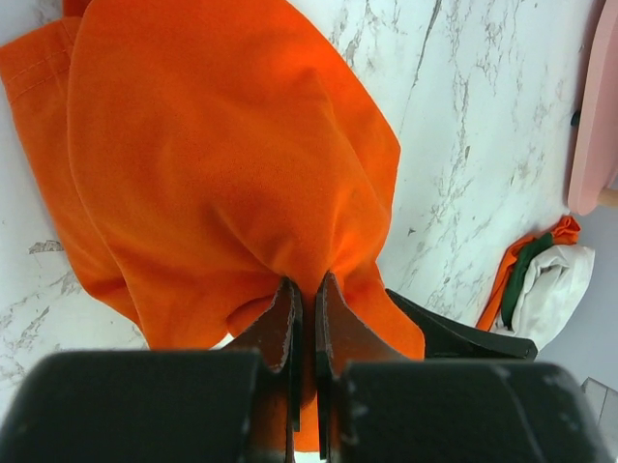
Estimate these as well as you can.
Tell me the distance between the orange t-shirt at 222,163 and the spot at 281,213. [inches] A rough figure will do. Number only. 1
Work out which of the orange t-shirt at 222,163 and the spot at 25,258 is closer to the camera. orange t-shirt at 222,163
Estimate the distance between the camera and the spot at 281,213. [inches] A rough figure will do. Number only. 5
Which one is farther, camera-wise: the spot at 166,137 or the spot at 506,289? spot at 506,289
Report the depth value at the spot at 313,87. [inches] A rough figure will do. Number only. 7
